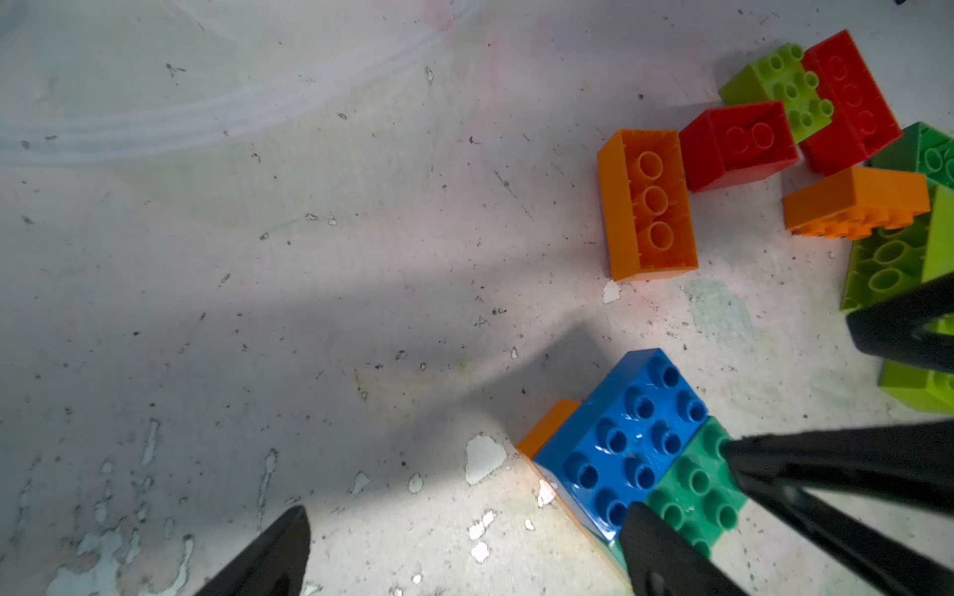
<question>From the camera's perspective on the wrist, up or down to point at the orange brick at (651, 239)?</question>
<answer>up</answer>
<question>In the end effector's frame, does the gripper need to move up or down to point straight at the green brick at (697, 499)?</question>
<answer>down</answer>
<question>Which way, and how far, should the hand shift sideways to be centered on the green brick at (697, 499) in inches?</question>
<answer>right: 3.3 in</answer>
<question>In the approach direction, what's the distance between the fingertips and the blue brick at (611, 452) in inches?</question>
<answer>0.8 in</answer>
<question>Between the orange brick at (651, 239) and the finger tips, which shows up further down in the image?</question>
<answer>the finger tips</answer>
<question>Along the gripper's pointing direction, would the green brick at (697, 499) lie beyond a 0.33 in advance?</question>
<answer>yes</answer>
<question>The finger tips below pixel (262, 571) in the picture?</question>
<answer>no</answer>
